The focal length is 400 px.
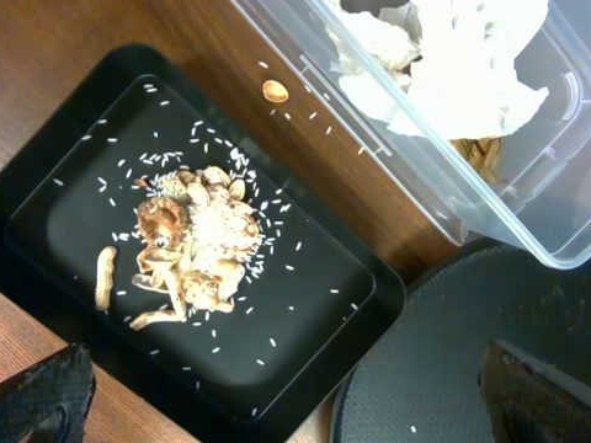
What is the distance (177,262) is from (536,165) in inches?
12.12

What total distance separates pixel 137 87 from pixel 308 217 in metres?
0.161

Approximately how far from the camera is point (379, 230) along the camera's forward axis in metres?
0.334

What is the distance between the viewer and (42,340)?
0.305 metres

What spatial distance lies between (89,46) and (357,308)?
289mm

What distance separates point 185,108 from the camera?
29.9cm

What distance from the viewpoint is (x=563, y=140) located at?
1.115ft

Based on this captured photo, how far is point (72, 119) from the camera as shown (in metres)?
0.270

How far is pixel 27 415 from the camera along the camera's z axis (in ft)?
0.234

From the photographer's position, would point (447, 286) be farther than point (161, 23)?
Yes

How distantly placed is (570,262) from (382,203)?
5.41 inches

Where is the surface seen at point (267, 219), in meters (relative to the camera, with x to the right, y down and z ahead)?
(-0.022, -0.001, 0.316)

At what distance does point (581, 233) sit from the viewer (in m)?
0.249

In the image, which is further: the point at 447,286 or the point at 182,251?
the point at 447,286

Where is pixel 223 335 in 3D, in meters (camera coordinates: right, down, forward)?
(-0.058, 0.092, 0.321)

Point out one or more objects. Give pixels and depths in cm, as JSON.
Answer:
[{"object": "shallow black tray", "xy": [6, 234], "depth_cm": 29.0}]

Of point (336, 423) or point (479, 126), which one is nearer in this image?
point (479, 126)

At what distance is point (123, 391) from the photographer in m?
0.318
